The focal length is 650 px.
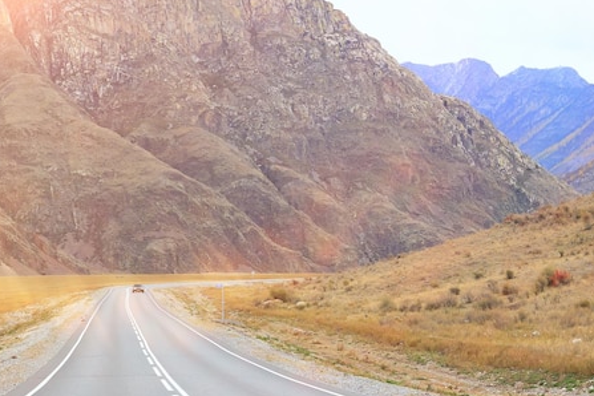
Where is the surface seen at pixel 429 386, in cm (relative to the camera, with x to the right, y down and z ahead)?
(366, 520, 1808)

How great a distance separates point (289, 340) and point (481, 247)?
24129 millimetres

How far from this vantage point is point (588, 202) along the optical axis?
5205 cm

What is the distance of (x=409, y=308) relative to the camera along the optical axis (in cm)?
3573

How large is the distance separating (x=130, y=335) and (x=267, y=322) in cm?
1093

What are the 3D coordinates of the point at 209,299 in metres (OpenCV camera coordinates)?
(-8.77, 10.16, 64.40)

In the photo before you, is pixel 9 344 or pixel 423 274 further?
pixel 423 274

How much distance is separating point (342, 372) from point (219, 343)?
9.75 m

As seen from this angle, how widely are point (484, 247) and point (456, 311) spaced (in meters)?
19.6

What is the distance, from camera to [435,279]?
4427cm

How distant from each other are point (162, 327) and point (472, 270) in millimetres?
20600

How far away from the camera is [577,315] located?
2532cm

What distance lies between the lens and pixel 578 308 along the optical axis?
26.5 m

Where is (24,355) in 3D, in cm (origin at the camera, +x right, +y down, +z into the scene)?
(-1065, 616, 2480)

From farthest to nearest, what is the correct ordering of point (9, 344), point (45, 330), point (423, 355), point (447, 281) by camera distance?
point (447, 281), point (45, 330), point (9, 344), point (423, 355)

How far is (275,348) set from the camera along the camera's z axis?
27.6m

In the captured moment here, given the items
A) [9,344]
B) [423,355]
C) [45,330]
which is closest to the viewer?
[423,355]

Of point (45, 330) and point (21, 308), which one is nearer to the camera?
point (45, 330)

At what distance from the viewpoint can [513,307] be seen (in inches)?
1188

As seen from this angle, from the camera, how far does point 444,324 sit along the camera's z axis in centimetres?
2987

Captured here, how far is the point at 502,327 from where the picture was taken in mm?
26790

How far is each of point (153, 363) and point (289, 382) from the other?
6252 millimetres

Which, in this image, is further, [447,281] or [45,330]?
[447,281]
